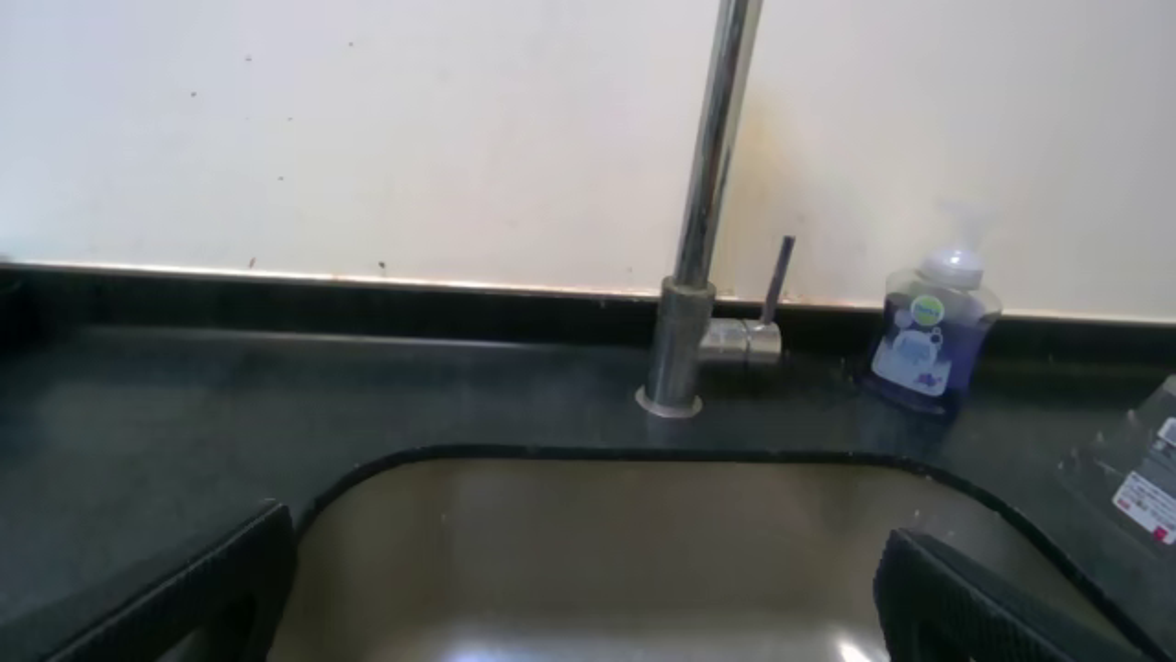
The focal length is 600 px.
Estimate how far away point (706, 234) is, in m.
0.374
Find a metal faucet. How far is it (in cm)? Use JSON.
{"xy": [695, 339], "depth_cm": 40.3}
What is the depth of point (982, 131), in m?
0.478
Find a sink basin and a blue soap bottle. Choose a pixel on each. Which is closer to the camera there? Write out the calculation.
Sink basin: at (480, 559), depth ~ 35.5 cm
Blue soap bottle: at (941, 311), depth ~ 44.5 cm
Depths: 35.5 < 44.5
Answer: sink basin
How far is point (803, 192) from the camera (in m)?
0.487
